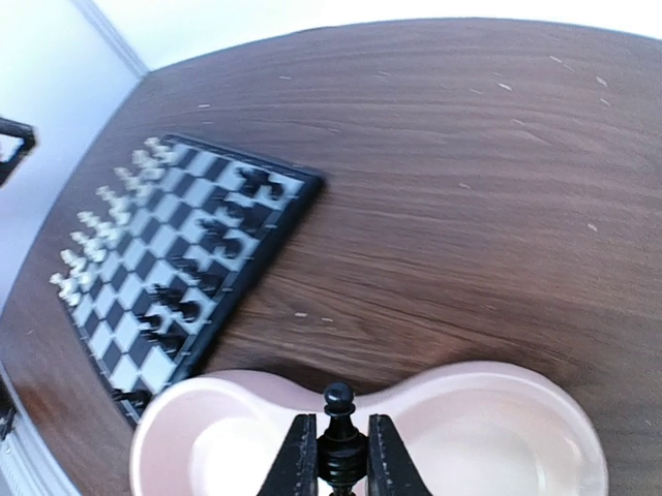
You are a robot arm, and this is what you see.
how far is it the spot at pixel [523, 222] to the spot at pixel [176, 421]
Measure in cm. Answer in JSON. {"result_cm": 28.7}
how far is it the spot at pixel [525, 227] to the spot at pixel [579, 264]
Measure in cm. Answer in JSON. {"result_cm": 4.8}
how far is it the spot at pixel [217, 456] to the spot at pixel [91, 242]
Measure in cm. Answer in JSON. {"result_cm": 31.7}
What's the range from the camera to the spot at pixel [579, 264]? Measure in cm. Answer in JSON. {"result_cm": 20.3}
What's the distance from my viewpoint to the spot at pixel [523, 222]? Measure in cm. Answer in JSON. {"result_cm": 23.3}
